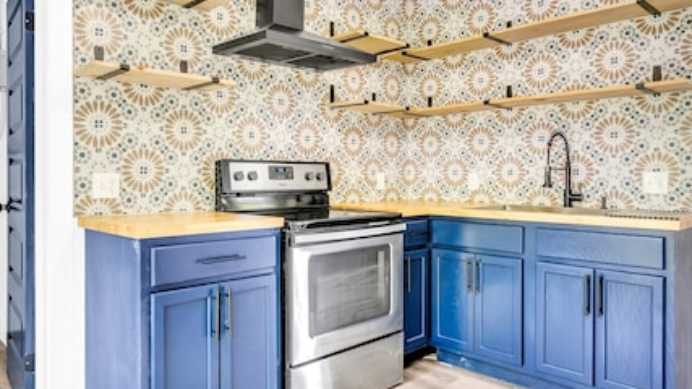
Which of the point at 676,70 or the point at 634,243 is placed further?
the point at 676,70

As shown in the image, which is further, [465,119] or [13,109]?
[465,119]

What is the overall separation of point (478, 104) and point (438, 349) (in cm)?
147

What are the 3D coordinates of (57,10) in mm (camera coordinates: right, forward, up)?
(-1192, 2256, 758)

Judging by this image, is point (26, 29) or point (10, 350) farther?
point (10, 350)

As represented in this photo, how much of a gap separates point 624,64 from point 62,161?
2.81 metres

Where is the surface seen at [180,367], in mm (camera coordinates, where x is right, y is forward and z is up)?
(-607, 1944, -635)

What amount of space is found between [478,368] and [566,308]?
2.14ft

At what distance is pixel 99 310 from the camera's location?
213cm

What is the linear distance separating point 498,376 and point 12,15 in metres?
3.05

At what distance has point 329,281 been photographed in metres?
2.38

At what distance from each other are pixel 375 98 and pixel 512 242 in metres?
1.54

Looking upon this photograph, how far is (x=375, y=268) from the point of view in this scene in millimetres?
2611

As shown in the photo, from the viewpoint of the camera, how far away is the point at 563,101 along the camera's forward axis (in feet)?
10.1

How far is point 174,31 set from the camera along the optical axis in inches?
105

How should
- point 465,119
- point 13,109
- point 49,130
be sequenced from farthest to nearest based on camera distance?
point 465,119 → point 13,109 → point 49,130

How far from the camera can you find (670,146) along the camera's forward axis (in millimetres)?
2734

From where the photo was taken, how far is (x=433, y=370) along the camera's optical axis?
2.97 m

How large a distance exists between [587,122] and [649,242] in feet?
3.32

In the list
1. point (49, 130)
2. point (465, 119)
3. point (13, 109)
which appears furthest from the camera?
point (465, 119)

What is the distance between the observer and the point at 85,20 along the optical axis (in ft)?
7.75

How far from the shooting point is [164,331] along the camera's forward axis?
1.90m

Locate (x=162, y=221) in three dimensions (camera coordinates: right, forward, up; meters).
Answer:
(-0.73, 2.13, -0.11)
